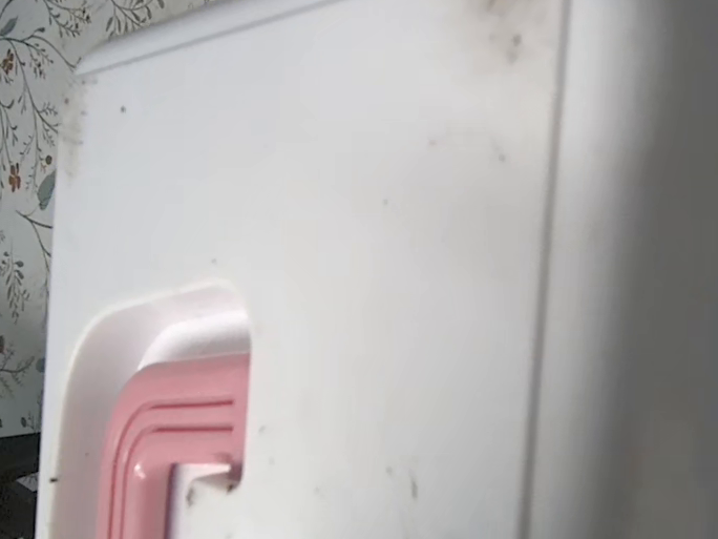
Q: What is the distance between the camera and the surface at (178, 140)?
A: ~134 mm.
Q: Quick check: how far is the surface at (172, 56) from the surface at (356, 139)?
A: ~52 mm.
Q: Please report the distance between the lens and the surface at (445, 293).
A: ~90 mm.
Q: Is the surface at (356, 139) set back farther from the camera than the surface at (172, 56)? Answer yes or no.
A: No.
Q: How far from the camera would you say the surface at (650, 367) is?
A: ~82 mm.
